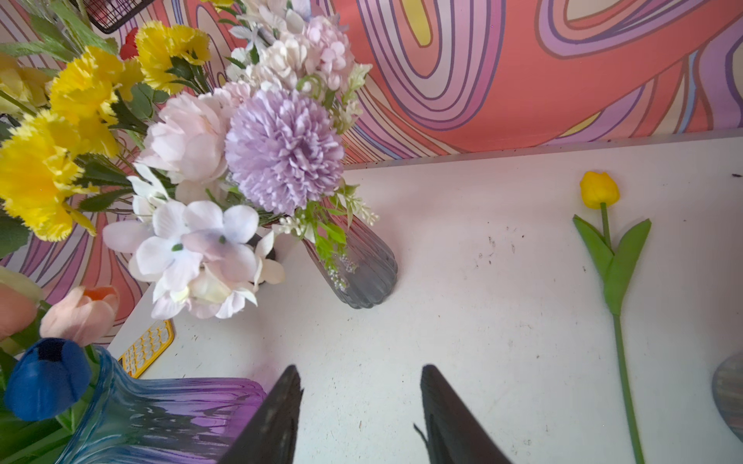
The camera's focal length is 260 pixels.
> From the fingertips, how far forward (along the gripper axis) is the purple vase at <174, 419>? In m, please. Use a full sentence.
The approach-axis offset between the TCP and the purple vase at <174, 419> is 0.097m.
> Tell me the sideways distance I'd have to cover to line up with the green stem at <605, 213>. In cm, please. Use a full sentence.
Lining my fingers up with the green stem at <605, 213> takes a sideways move of 30.0cm to the right.
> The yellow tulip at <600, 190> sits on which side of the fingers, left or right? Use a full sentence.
Relative to the gripper, the yellow tulip at <600, 190> is on the right.
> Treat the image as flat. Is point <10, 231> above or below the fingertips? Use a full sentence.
In the image, point <10, 231> is above the fingertips.
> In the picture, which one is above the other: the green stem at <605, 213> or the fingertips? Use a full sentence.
In the picture, the green stem at <605, 213> is above the fingertips.
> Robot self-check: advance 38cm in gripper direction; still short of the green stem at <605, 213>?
no
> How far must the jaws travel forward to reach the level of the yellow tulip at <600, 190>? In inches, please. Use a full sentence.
Along where the gripper points, the separation between its tips and the yellow tulip at <600, 190> is 9.8in.
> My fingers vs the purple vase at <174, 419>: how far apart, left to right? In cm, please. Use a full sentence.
The lateral offset of the purple vase at <174, 419> from the gripper fingertips is 19.5cm to the left.
